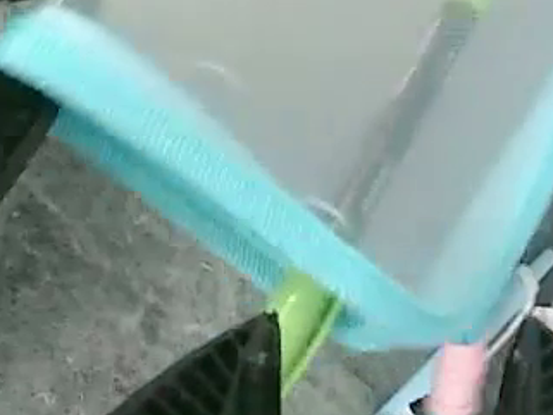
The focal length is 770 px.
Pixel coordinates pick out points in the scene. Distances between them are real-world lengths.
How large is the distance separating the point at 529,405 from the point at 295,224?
0.272ft

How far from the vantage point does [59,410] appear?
27.3 cm

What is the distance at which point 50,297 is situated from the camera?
0.267 m

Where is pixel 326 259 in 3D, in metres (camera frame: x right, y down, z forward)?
(0.012, 0.012, 0.180)

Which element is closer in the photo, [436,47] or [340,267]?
[340,267]

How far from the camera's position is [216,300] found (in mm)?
266

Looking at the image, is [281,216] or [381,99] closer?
[281,216]

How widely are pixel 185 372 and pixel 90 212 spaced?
15.5 centimetres

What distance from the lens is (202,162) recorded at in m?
0.177

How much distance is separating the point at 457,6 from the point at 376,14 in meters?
0.028

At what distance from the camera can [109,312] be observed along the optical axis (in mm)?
267

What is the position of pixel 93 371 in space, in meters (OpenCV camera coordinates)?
(-0.062, 0.056, 0.270)

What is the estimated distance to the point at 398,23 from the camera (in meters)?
0.248

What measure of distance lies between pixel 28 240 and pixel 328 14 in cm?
12.2

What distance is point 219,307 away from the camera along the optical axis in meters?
0.266

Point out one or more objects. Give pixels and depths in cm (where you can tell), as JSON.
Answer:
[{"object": "green pen", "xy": [302, 309]}, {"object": "pouch", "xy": [267, 12], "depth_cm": 23.7}]

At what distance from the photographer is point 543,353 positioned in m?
0.117
